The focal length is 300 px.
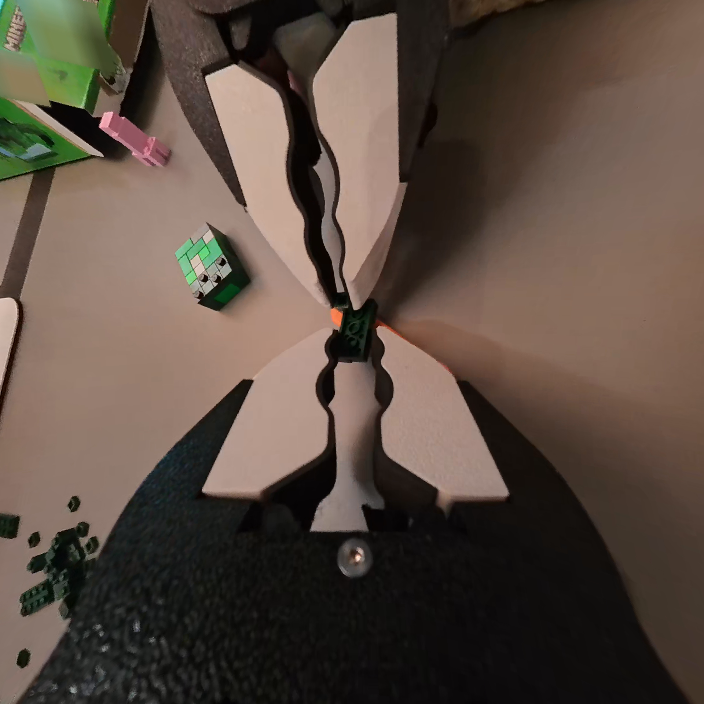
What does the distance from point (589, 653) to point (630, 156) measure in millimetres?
176

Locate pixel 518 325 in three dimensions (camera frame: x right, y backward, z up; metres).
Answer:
(0.075, -0.133, 0.012)

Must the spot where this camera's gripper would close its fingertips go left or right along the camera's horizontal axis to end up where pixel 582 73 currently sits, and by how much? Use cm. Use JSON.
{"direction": "right", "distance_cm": 10.9}

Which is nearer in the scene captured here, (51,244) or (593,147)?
(593,147)

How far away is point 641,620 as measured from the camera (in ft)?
0.336

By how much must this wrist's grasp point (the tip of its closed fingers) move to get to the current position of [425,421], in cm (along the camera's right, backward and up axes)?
(1.9, 6.3, -2.8)

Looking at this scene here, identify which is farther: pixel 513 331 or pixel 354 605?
pixel 513 331

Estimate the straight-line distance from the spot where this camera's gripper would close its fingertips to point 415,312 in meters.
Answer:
0.035

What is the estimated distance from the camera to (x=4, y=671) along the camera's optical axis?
21.7cm

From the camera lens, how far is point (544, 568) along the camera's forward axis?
0.052 metres

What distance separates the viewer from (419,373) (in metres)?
0.099

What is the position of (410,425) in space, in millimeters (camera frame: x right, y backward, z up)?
(16, -79, -20)

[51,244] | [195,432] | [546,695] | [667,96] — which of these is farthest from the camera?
[51,244]

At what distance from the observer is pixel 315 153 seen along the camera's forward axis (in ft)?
0.429

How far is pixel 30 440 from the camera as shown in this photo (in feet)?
0.840

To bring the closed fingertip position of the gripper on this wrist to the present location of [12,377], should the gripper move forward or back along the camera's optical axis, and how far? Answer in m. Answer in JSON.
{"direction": "forward", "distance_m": 0.142}

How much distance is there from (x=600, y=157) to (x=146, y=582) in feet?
0.685

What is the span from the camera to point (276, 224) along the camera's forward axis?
12.0 centimetres

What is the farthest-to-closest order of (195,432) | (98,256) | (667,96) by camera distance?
(98,256) → (667,96) → (195,432)

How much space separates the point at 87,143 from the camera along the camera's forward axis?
26.1 cm

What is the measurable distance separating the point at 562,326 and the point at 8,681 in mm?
429

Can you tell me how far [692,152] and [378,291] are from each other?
139 mm

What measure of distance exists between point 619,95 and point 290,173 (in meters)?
0.153

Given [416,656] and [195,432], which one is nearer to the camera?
[416,656]

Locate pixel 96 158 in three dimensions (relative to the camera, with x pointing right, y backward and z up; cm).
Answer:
(-25.6, -29.6, 19.4)

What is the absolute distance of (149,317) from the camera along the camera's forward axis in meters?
0.227

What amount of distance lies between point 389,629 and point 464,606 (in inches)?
0.46
